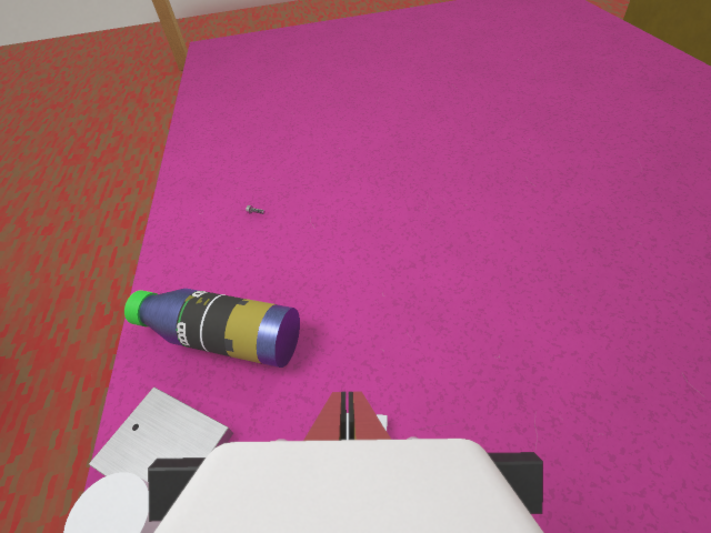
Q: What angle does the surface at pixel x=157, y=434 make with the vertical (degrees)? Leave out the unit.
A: 90
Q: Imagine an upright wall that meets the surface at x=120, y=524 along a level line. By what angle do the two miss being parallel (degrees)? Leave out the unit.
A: 90
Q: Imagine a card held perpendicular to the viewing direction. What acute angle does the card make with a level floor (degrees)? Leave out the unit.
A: 42
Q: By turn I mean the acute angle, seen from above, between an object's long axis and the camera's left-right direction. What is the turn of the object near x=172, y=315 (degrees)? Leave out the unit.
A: 15
